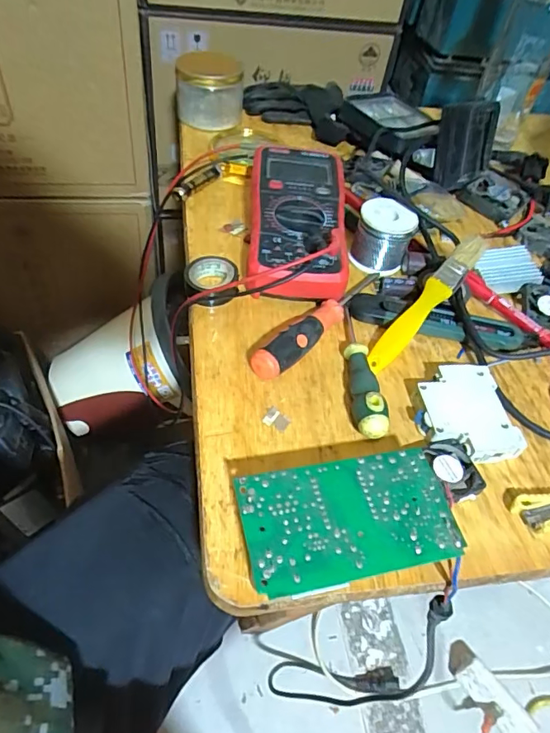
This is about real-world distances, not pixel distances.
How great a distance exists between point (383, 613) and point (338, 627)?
3.17 inches

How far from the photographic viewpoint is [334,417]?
0.364 m

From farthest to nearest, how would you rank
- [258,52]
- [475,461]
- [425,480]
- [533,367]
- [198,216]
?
1. [258,52]
2. [198,216]
3. [533,367]
4. [475,461]
5. [425,480]

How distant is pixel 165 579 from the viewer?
340mm

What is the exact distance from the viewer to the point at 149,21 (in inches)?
24.71

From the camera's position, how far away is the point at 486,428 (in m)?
0.351

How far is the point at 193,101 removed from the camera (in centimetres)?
59.3

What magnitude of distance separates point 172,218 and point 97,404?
355mm

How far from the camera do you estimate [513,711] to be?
0.692m

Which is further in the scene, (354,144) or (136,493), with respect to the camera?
(354,144)

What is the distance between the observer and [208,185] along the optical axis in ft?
1.754

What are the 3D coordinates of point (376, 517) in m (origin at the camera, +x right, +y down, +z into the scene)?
(0.059, 0.088, 0.289)

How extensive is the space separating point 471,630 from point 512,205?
0.645 m

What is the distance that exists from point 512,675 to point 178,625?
668 millimetres

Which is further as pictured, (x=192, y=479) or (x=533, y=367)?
(x=533, y=367)

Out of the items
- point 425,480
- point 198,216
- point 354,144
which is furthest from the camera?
point 354,144

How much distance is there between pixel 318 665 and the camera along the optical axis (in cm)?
74.2

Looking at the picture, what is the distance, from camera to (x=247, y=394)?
14.53 inches

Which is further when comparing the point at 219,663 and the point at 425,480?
the point at 219,663

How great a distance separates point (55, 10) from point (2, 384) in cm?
48.3

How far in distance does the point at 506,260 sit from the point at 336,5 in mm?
446

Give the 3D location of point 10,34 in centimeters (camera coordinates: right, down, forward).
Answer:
(-29.7, -37.3, 55.4)

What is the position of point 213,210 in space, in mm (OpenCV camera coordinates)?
(-64, -163, 514)
